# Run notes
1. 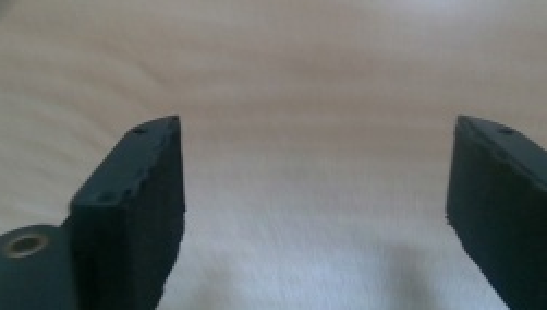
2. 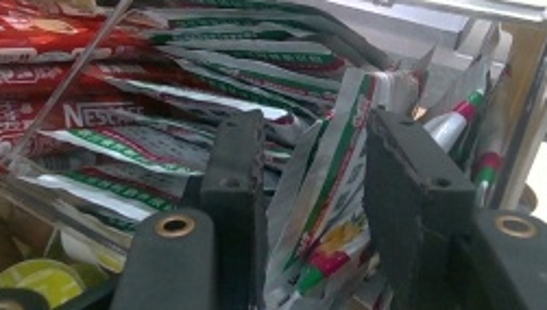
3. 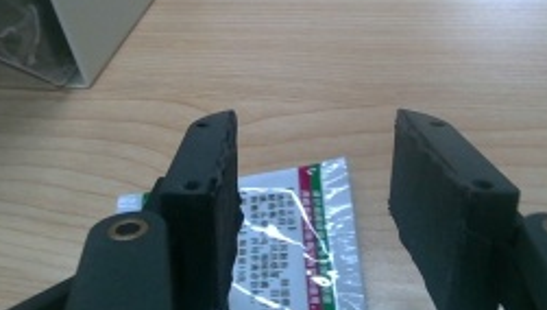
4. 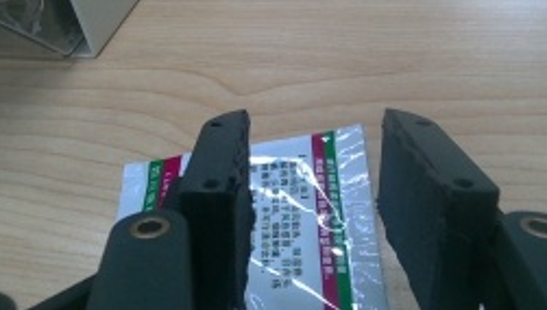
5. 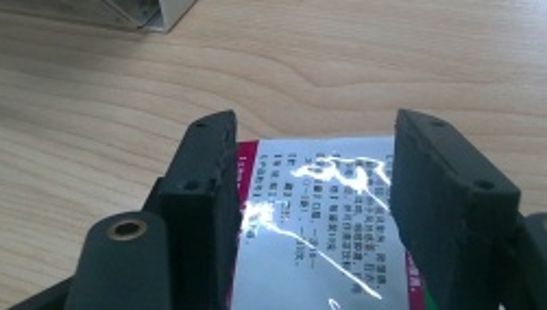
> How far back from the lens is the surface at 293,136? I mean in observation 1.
Somewhere near 15.0cm.
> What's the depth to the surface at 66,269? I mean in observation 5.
14.5cm or so.
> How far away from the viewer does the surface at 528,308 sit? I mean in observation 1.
I'd say 7.6cm.
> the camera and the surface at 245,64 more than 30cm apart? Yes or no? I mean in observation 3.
No.
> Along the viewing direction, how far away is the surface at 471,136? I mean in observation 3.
It's about 16.7cm away.
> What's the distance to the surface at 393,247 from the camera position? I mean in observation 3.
It's about 14.9cm away.
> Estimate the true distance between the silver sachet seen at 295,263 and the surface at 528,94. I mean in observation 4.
Estimated: 9.7cm.
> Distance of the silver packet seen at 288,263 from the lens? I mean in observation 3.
Approximately 14.6cm.
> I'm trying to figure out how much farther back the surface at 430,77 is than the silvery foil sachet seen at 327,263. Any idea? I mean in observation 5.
Something like 4.3cm.
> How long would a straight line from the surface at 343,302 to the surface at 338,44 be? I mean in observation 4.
~10.7cm
